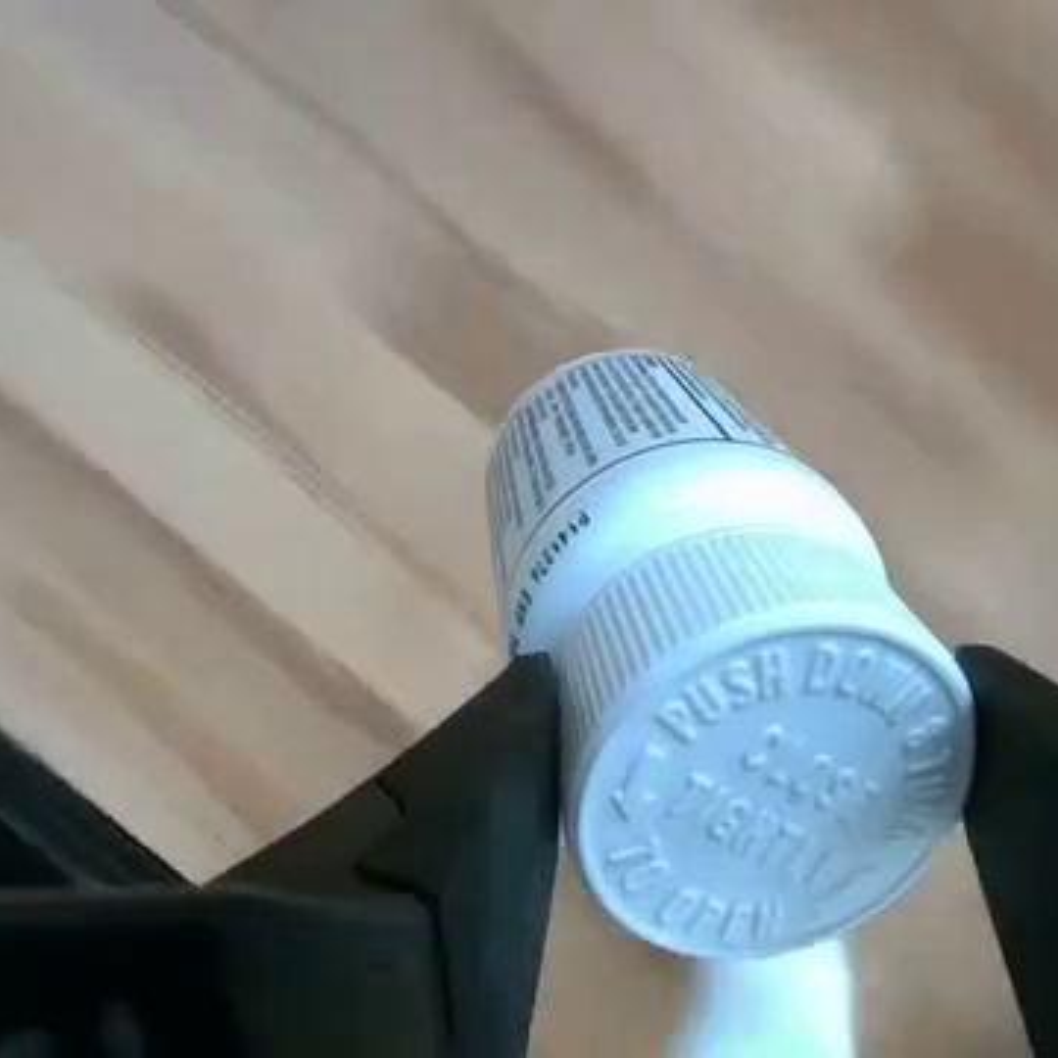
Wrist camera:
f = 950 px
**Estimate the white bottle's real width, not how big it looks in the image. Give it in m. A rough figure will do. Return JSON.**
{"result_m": 0.03}

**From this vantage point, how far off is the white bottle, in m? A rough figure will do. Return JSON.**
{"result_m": 0.09}

